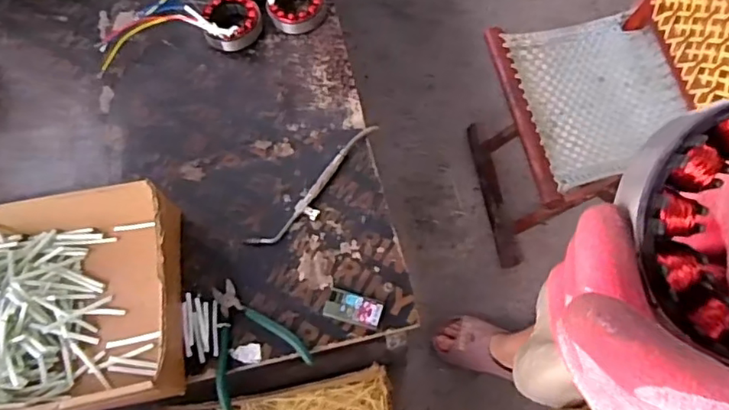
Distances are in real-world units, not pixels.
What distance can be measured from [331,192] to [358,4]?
97.5 cm

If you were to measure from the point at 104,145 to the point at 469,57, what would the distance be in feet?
3.303

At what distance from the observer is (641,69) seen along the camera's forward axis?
991mm

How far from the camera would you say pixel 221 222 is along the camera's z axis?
29.60 inches

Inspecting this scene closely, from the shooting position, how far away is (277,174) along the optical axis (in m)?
0.773

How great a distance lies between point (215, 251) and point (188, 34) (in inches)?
14.36

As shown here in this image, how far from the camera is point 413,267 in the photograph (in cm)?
126.4

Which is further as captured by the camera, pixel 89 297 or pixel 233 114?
pixel 233 114

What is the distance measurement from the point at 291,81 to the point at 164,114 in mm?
186

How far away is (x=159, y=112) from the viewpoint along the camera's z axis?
2.713ft

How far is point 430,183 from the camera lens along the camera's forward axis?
4.450 feet

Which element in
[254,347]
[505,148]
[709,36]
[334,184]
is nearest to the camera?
[254,347]

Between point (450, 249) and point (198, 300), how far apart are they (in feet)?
2.324

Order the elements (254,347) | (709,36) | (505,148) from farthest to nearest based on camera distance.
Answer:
(505,148), (709,36), (254,347)

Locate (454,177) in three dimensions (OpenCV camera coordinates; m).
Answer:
(0.216, -0.066, 1.360)

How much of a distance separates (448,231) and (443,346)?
0.260 metres

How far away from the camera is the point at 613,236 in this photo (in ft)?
0.578

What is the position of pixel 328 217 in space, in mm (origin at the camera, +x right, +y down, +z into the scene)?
(-46, 16, 742)

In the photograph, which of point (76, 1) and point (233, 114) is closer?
point (233, 114)

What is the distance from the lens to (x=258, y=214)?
0.751 metres

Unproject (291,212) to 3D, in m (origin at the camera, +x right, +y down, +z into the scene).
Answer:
(-0.094, 0.009, 0.750)

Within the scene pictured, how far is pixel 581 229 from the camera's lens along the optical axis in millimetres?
183
